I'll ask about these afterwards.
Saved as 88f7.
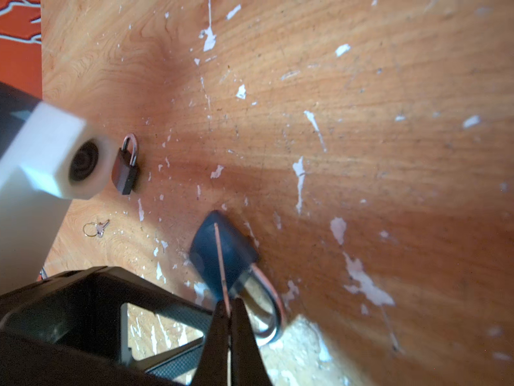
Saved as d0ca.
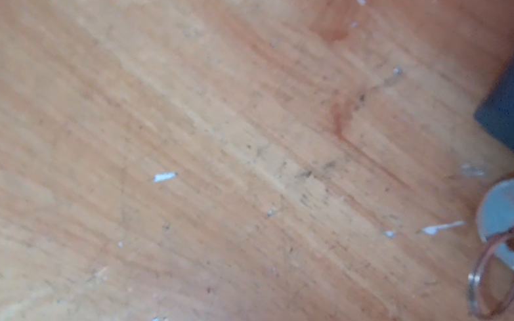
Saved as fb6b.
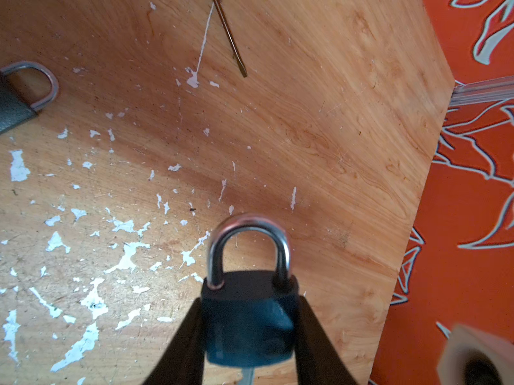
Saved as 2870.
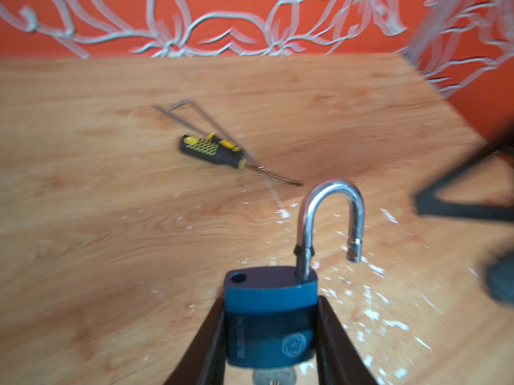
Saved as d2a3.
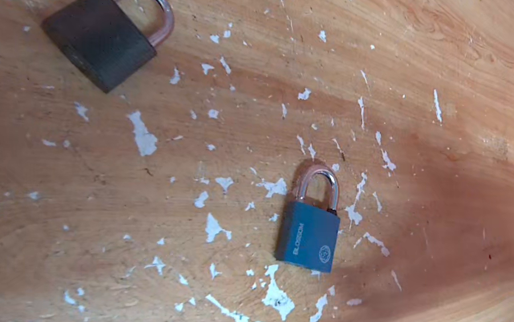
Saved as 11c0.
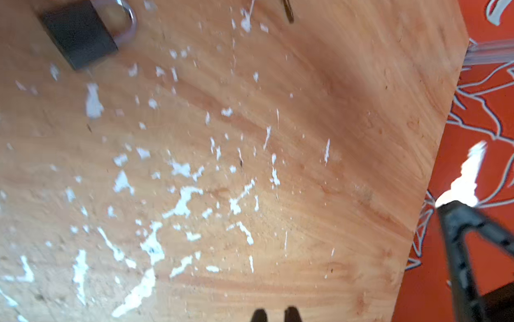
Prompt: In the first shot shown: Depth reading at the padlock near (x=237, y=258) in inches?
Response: I'd say 4.4 inches.

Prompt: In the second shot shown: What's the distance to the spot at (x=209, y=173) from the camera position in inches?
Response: It's about 4.3 inches away.

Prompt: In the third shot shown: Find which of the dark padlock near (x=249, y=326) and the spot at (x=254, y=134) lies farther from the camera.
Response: That would be the spot at (x=254, y=134).

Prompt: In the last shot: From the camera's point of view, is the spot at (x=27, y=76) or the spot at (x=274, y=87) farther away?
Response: Probably the spot at (x=274, y=87).

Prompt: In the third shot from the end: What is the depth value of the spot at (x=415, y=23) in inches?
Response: Looks like 23.0 inches.

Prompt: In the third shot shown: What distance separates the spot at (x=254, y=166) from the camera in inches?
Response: Approximately 9.6 inches.

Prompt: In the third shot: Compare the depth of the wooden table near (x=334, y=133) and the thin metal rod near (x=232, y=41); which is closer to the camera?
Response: The thin metal rod, I think.

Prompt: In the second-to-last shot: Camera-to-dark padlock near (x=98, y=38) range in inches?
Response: It's roughly 7.6 inches from the lens.

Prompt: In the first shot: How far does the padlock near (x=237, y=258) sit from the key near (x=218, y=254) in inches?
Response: I'd say 0.4 inches.

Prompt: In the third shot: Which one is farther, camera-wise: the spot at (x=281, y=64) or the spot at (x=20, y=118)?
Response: I'd go with the spot at (x=281, y=64).

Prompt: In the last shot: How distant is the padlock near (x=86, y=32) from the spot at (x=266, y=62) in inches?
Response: It's about 6.0 inches.

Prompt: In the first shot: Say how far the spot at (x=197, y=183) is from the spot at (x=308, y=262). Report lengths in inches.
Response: Approximately 3.2 inches.

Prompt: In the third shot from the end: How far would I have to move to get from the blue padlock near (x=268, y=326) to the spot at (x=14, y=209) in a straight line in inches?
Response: Roughly 13.3 inches.

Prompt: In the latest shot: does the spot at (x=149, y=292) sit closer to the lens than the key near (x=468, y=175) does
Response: Yes

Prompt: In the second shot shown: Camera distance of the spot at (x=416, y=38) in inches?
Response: The camera is 4.2 inches from the spot at (x=416, y=38).

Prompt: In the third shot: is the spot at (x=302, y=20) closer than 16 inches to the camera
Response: Yes

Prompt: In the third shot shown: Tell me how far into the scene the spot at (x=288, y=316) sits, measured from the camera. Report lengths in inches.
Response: About 3.2 inches.

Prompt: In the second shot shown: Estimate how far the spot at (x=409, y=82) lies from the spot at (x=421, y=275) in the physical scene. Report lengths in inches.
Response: approx 1.6 inches

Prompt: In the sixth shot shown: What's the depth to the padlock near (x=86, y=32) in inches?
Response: I'd say 6.8 inches.

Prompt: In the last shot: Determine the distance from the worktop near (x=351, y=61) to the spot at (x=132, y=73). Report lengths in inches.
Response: Close to 10.6 inches.

